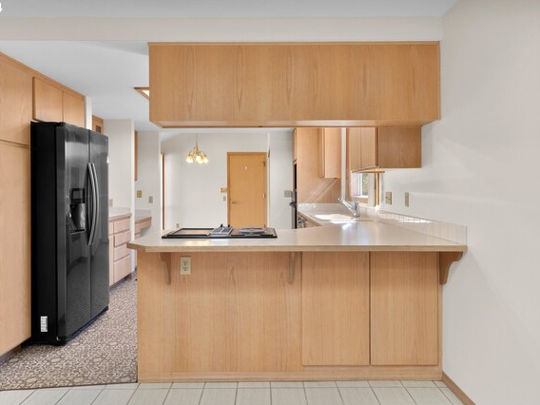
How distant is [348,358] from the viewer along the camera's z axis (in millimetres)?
2534

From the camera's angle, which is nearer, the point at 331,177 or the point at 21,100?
the point at 21,100

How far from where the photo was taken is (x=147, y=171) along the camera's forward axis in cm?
627

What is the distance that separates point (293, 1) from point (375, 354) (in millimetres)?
2189

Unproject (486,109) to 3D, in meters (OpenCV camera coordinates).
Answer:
(1.10, -0.47, 2.07)

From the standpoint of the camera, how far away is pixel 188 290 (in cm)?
253

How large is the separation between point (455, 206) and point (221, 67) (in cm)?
165

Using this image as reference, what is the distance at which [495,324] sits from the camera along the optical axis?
2012mm

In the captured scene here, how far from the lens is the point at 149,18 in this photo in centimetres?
256

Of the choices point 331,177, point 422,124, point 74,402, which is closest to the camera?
point 74,402

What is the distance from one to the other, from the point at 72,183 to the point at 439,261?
8.96 feet

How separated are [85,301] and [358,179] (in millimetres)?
3294

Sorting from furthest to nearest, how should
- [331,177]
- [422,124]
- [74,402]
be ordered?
[331,177], [422,124], [74,402]

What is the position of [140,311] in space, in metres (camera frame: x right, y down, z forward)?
(-0.81, 0.68, 2.52)

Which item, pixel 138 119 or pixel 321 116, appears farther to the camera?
pixel 138 119

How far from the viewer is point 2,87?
2734mm

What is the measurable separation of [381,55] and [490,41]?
0.70 meters

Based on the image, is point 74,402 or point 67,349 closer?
point 74,402

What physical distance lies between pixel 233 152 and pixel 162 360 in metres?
5.71

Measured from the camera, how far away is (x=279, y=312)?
2546mm

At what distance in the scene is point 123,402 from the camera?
2.28 m

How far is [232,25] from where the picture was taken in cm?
258

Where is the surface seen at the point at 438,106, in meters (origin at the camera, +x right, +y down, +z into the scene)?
(1.07, -0.61, 2.58)
